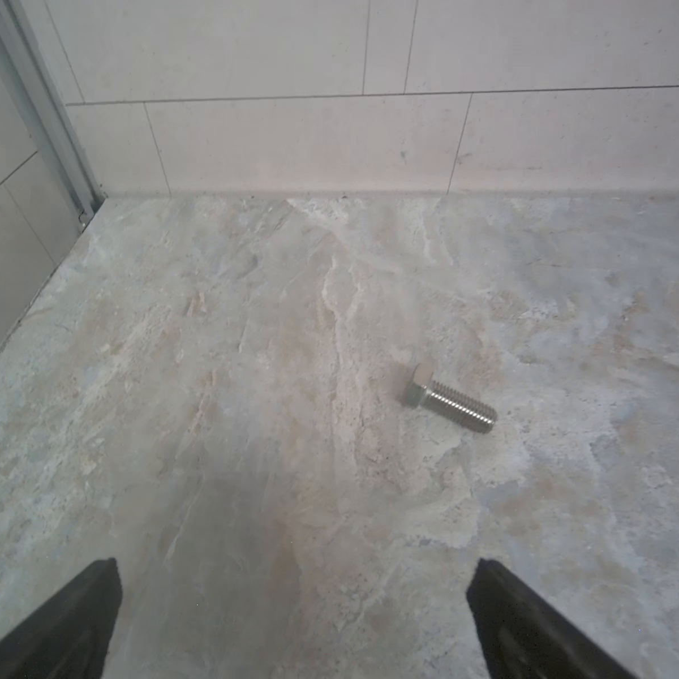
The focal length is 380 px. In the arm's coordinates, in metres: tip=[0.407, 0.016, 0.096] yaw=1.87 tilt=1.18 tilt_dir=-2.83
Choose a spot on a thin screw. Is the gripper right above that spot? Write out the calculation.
Thin screw: pixel (462, 408)
Going straight down, the gripper lands at: (303, 634)
Offset right in the picture ≈ 0.089 m
Offset up in the picture ≈ 0.092 m
Picture right, in the arm's axes = (cos(yaw), sin(yaw)) = (cos(1.87), sin(1.87)) = (-0.295, 0.956)
Picture up, in the arm's axes = (-sin(yaw), cos(yaw)) = (-0.956, -0.295)
Move = offset right × picture right + offset up × picture up = 0.089 × (-0.295, 0.956) + 0.092 × (-0.956, -0.295) = (-0.114, 0.058) m
Goal = tip + move = (0.407, 0.016) + (-0.114, 0.058) = (0.293, 0.074) m
Length of the move = √((-0.114)² + 0.058²) = 0.128 m
Lined up (within 0.02 m)? 0.128 ≥ 0.02, so no
